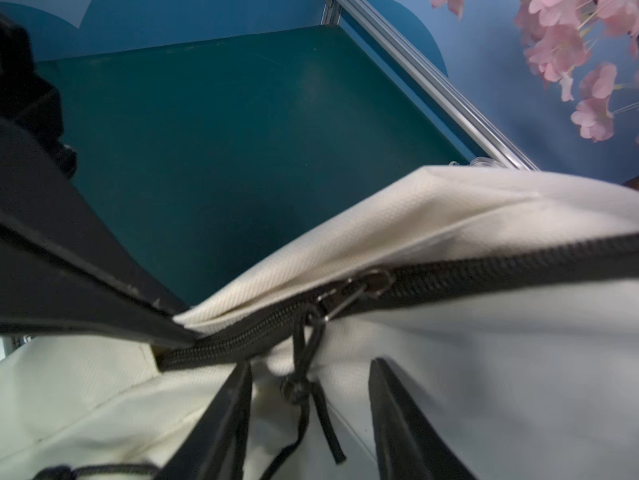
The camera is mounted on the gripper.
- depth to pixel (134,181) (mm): 366
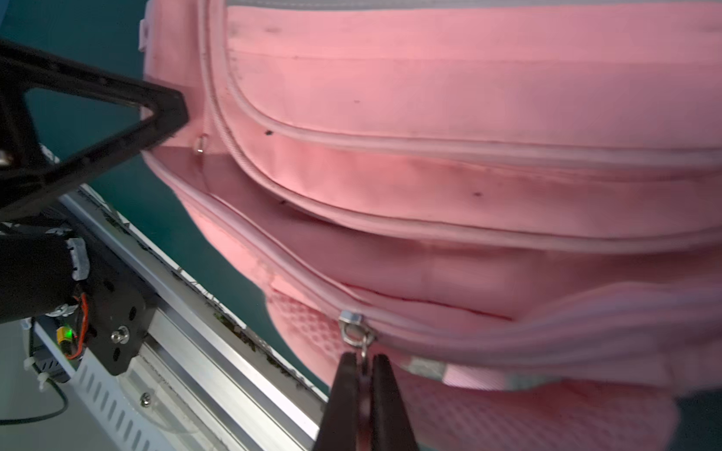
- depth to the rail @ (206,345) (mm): 215
